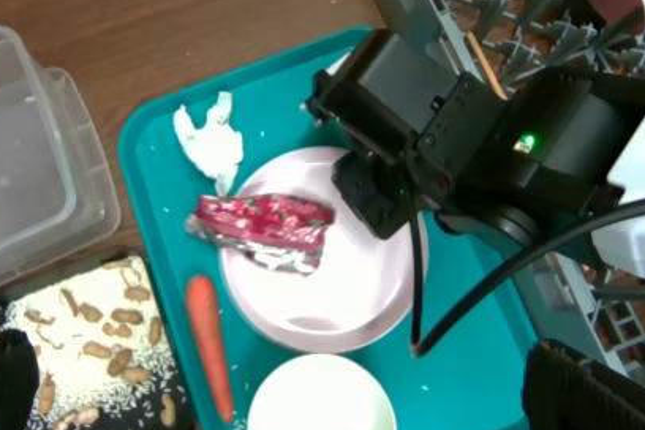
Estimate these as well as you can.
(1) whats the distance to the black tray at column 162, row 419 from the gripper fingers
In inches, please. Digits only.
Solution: 16.6
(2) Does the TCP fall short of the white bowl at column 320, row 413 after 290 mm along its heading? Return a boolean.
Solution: false
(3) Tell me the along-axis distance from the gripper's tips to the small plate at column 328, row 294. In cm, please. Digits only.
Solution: 30.7
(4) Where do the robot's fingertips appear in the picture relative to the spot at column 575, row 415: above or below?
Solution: above
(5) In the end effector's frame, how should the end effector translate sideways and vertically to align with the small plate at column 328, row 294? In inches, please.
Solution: 1.6 right, then 9.2 down
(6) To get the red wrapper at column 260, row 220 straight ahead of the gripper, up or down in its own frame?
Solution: down
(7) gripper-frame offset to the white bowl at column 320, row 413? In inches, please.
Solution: 1.2 right, then 11.4 down, then 8.8 forward
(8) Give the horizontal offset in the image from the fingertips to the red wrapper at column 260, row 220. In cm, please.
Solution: 2.0 left
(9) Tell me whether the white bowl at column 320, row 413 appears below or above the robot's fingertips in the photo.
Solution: below
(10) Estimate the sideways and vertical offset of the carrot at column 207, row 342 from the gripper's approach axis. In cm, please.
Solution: 6.6 left, then 25.9 down
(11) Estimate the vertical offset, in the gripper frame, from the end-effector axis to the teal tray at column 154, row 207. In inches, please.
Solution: 6.9 down
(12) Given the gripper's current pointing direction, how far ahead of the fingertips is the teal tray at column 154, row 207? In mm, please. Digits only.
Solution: 363
